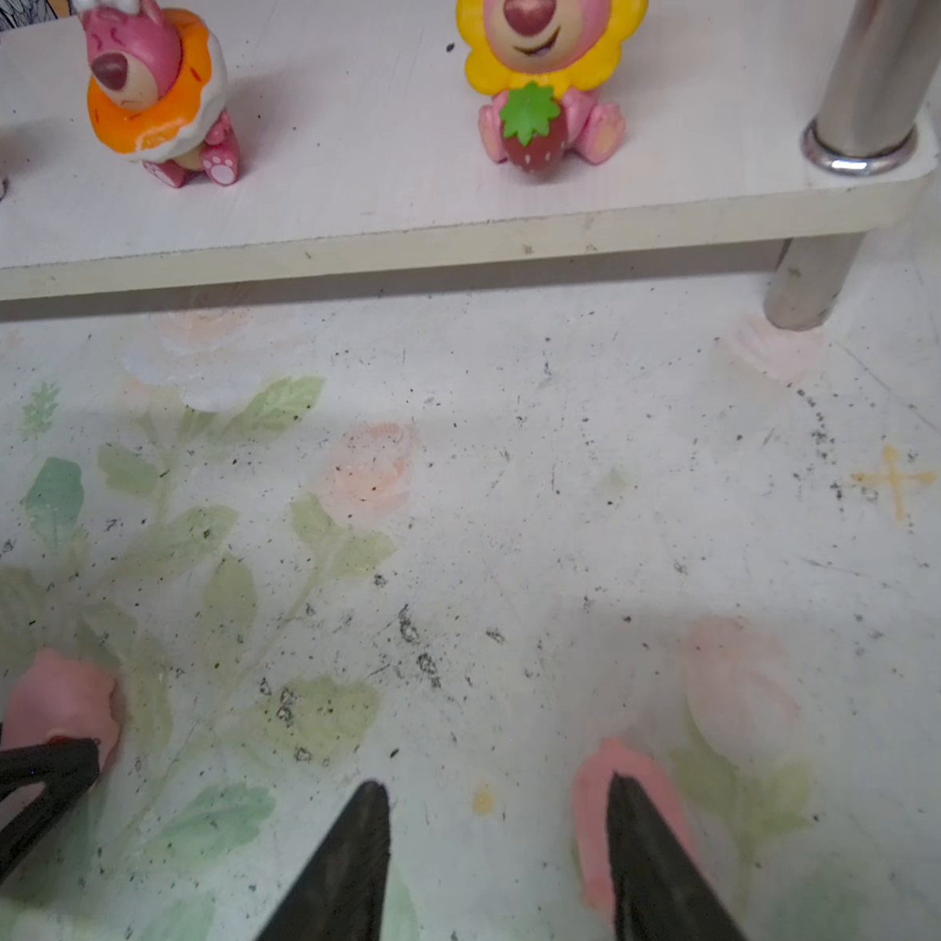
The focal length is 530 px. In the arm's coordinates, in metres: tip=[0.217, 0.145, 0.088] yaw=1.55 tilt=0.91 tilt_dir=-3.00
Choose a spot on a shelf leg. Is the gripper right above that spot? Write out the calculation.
Shelf leg: pixel (820, 259)
Going straight down, the gripper lands at: (544, 786)
Gap right in the image ≈ 0.109 m
Gap up in the image ≈ 0.156 m
Image right, in the arm's axes = (cos(yaw), sin(yaw)) = (cos(1.55), sin(1.55)) = (0.021, 1.000)
Image up, in the arm's axes = (-sin(yaw), cos(yaw)) = (-1.000, 0.021)
Move = gap right · image right + gap up · image up = 0.109 · (0.021, 1.000) + 0.156 · (-1.000, 0.021) = (-0.154, 0.112) m
New position = tip + move = (0.217, 0.145) + (-0.154, 0.112) = (0.063, 0.257) m
Length of the move = √((-0.154)² + 0.112²) = 0.190 m
Lined up (within 0.02 m)? 0.190 ≥ 0.02, so no
